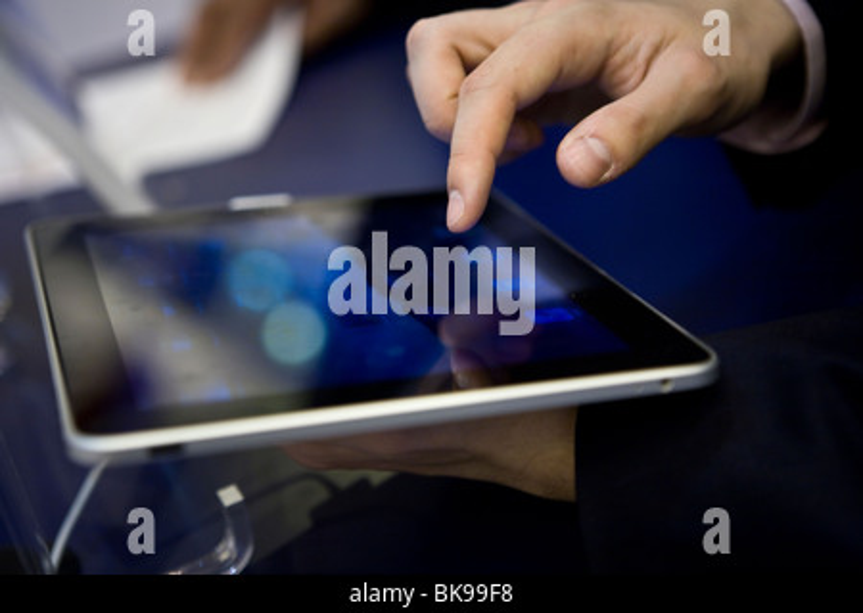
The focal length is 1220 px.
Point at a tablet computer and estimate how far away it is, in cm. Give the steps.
Location: (332, 324)
Endpoints: (45, 324), (706, 347)
Span in the image = √((706 − 45)² + (347 − 324)²) = 661 px
Physical span ≈ 20.0 cm
Depth = focal length × physical span / span in the image = 1220 × 20.0 / 661 = 36.9 cm
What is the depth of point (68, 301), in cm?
38.2
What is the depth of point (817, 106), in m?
0.50
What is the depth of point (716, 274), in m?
0.50
